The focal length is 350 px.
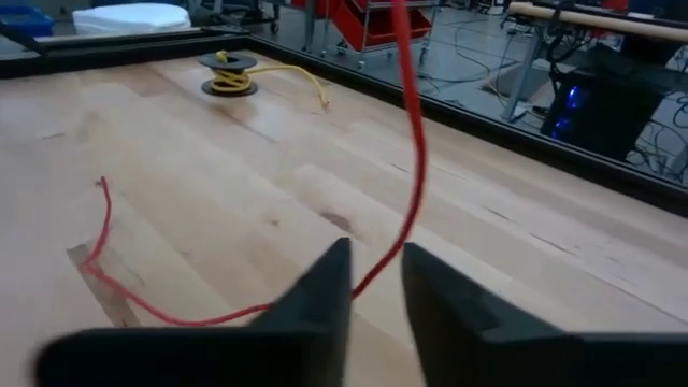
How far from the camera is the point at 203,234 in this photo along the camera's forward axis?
21.7 centimetres

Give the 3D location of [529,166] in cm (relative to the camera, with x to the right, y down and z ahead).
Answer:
(18.0, -2.9, 33.9)

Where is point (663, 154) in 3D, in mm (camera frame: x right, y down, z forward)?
(1925, -248, 2087)

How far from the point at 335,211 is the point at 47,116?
29.6 centimetres

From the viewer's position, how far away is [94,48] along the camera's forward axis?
449 millimetres

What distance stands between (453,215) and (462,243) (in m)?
0.030

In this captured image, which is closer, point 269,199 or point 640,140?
point 269,199

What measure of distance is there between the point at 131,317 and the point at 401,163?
0.764 ft

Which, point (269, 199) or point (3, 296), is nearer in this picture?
point (3, 296)

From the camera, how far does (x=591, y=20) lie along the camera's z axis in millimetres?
1752

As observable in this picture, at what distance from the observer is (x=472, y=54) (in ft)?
13.233

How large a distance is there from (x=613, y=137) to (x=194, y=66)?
7.408 ft

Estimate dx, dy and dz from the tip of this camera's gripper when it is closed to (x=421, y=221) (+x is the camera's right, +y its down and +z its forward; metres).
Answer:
(0.044, 0.001, 0.140)

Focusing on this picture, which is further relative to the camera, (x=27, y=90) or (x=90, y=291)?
(x=27, y=90)

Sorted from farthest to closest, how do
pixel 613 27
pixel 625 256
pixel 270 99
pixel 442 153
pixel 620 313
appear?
pixel 613 27 > pixel 270 99 > pixel 442 153 > pixel 625 256 > pixel 620 313

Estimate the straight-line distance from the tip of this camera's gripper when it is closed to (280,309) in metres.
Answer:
0.050

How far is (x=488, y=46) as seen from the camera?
13.806ft

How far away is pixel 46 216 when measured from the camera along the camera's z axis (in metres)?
0.216

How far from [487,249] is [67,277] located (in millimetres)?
246

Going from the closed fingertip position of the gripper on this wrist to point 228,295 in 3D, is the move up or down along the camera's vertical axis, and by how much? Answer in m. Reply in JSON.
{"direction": "down", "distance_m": 0.034}

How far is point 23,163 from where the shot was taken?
0.259 metres

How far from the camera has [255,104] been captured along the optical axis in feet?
1.307

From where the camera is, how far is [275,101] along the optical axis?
0.410 m

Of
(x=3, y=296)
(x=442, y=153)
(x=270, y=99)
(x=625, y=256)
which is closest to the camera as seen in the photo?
(x=3, y=296)

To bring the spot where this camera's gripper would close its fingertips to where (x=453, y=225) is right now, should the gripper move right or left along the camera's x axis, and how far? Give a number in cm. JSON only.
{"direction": "right", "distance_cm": 6.6}

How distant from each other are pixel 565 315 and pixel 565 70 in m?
2.378

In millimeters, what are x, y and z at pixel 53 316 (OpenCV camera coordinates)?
(-138, 57, 163)
